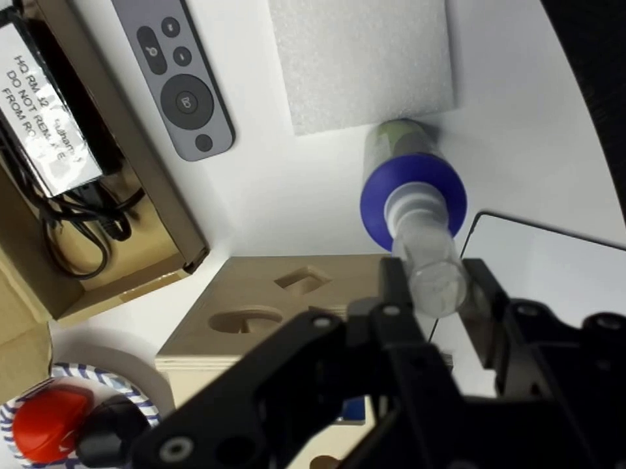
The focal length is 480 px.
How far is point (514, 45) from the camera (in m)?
0.323
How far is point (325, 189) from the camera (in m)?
0.369
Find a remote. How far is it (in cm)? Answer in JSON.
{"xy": [158, 23], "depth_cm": 32.7}
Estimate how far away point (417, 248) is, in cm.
16.8
